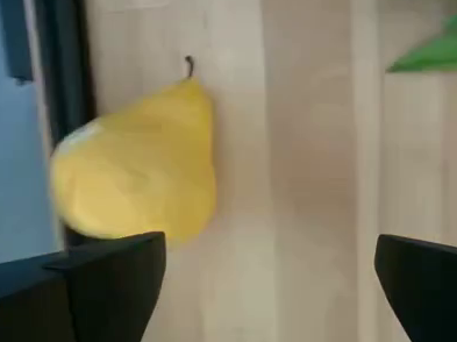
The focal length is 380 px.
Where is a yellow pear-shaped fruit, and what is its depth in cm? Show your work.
Position in the image: (137, 172)
Opposite edges: (52, 164), (213, 158)
Size in pixels = sqrt((213 - 52)^2 + (164 - 158)^2) = 161 px
Physical size: about 7.4 cm
Distance from the camera = focal length * physical size / size in pixels = 380 * 7.4 / 161 = 17.5 cm
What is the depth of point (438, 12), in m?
0.193
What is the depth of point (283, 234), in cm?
21.9
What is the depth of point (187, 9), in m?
0.209
